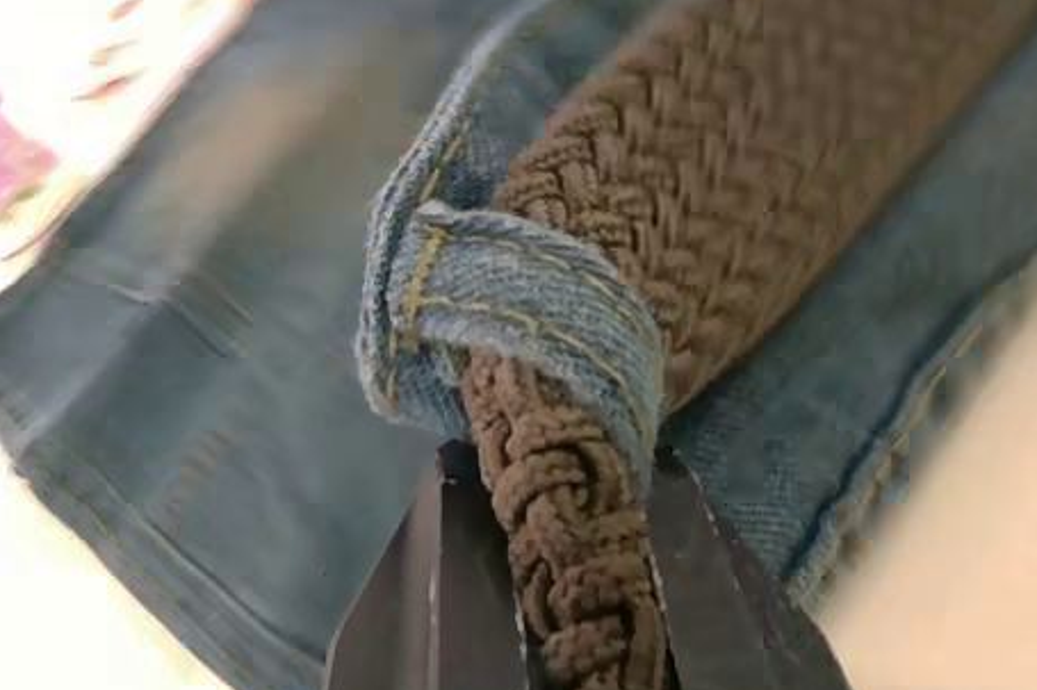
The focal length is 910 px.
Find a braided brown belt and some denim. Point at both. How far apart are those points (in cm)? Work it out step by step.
Braided brown belt: pixel (753, 126), depth ≈ 10.2 cm
Denim: pixel (468, 278), depth ≈ 8.1 cm
Difference in the image plane ≈ 3.8 cm
Depth difference = 10.2 - 8.1 = 2.1 cm
Straight-line distance = √(difference in the image plane² + depth difference²) = √(3.8² + 2.1²) = 4.3 cm
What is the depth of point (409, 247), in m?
0.086
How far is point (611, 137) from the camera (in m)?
0.093
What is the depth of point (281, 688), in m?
0.179
